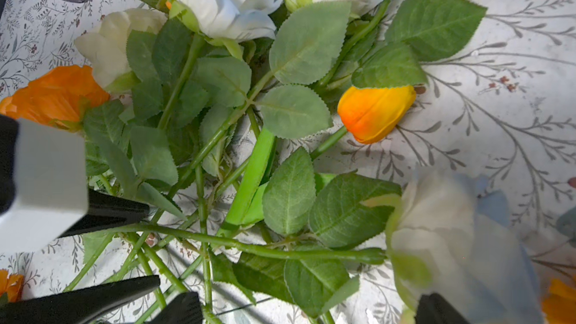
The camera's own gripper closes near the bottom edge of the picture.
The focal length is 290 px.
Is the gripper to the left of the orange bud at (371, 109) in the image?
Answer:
Yes.
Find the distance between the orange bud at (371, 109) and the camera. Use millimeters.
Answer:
164 mm.
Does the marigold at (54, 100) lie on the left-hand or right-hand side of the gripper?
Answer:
Left.
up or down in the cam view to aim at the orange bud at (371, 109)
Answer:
Up.
